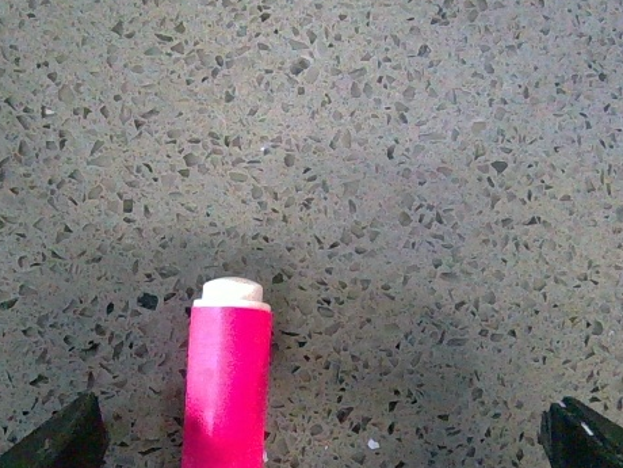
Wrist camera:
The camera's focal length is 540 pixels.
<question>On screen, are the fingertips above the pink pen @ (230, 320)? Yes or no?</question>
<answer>No</answer>
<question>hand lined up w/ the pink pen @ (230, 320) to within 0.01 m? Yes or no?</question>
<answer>No</answer>
